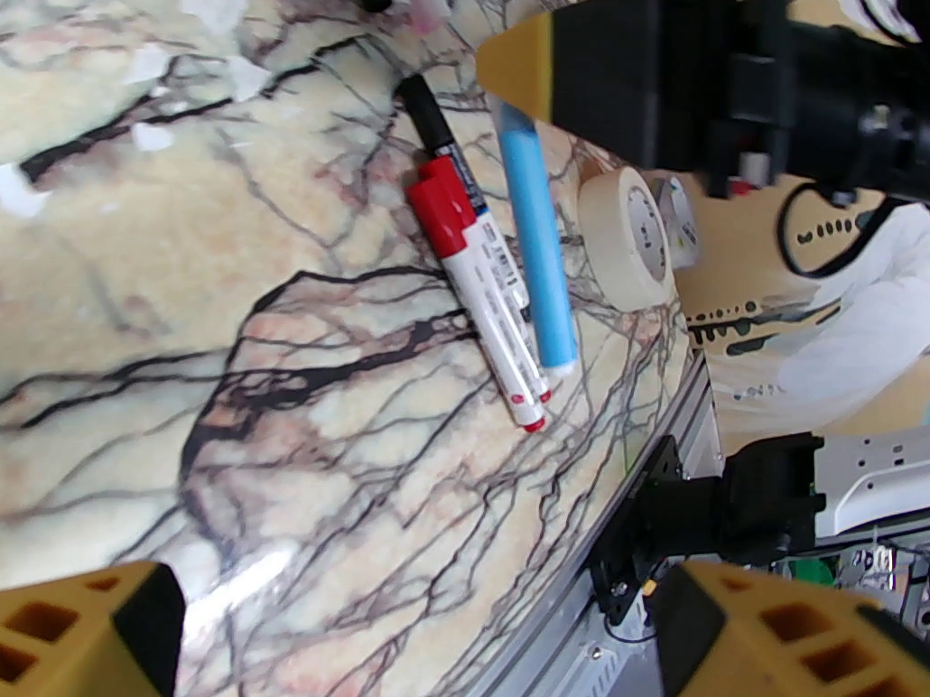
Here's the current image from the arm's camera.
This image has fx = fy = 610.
### For the gripper to line itself up with the tape roll near [627, 234], does it need to move left or right?
Right

### The blue pen near [538, 247] is the goal; which way does the tape roll near [627, 234] move relative to the camera: farther or closer?
Closer

### Toward which side of the picture must the blue pen near [538, 247] be pushed to come into line with the gripper?
Left

